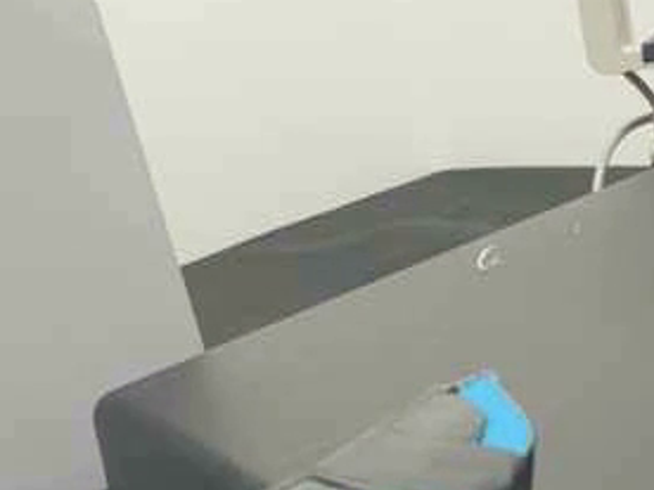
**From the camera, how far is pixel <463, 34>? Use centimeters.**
about 128.0 centimeters

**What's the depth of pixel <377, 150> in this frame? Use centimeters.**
about 136.3 centimeters

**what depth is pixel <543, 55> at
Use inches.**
about 47.3 inches

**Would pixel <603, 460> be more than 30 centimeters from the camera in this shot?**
nope

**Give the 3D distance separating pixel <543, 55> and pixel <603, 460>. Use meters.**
about 1.016 meters

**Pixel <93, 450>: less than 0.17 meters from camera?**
nope

